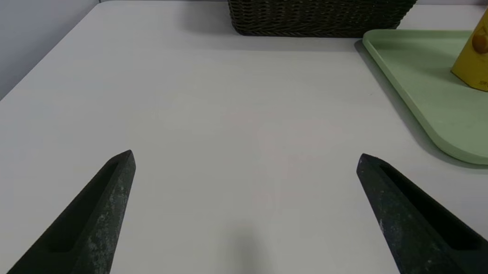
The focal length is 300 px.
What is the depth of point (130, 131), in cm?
27.9
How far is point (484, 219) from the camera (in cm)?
21.0
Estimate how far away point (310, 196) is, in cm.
22.5
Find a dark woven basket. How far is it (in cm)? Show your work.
Location: (267, 17)
Endpoints: (231, 18), (401, 18)
Apparent size = 401 - 231 = 170 px
Physical size ~ 23.5 cm
Depth = focal length * physical size / apparent size = 300 * 23.5 / 170 = 41.5 cm
